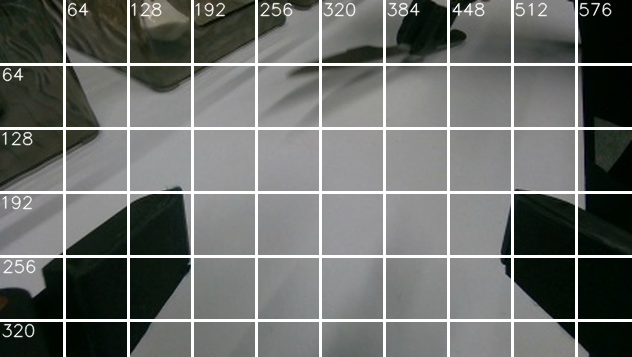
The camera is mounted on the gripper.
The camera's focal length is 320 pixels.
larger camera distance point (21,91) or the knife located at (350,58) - The knife located at (350,58).
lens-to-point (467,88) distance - 27cm.
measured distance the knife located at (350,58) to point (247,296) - 21cm.
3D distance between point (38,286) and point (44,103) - 8cm.
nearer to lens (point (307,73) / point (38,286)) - Point (38,286).
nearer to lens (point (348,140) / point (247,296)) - Point (247,296).
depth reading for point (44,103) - 15cm.
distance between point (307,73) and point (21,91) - 17cm.
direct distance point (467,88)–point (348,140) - 13cm.
